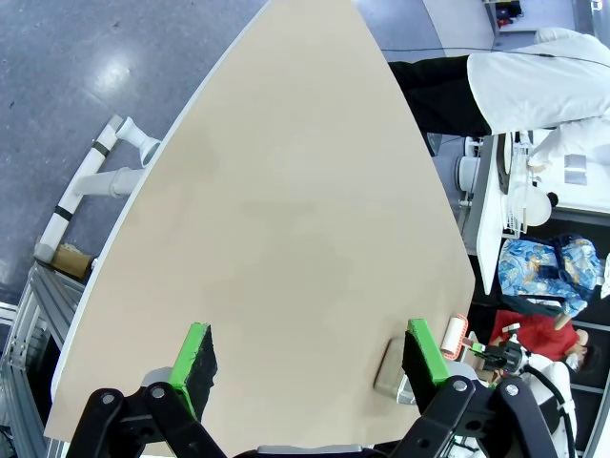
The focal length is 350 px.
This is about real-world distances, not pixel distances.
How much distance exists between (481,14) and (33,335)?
640.9 cm

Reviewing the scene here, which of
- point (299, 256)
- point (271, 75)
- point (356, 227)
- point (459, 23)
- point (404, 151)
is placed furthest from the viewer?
point (459, 23)

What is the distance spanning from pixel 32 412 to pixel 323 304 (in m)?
0.557

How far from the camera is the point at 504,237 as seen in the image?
182.3 centimetres

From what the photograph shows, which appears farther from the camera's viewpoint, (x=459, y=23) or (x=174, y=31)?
(x=459, y=23)

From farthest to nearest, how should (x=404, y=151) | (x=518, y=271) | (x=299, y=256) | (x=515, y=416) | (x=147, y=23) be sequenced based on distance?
(x=518, y=271), (x=147, y=23), (x=404, y=151), (x=299, y=256), (x=515, y=416)

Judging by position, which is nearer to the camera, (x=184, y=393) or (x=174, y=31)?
(x=184, y=393)

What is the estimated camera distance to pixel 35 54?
26.80 inches

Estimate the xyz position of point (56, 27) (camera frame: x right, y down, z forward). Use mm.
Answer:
(-740, -619, 705)

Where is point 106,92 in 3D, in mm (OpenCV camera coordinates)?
(-610, -439, 884)

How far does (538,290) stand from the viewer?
5.412 ft

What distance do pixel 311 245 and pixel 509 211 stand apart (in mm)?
1645

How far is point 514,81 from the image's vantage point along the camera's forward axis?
90.1 cm

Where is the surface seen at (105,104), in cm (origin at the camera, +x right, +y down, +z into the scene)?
(-61.0, -39.8, 89.0)

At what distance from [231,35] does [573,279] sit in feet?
6.735

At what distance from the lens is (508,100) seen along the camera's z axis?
0.939m

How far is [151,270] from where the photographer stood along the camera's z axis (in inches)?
9.85

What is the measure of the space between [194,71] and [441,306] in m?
1.115

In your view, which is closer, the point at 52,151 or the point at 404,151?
the point at 404,151

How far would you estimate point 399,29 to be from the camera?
2269 millimetres

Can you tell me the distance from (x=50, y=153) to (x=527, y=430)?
1.103 meters

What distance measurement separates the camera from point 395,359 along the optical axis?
585mm

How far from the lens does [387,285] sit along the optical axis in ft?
1.879
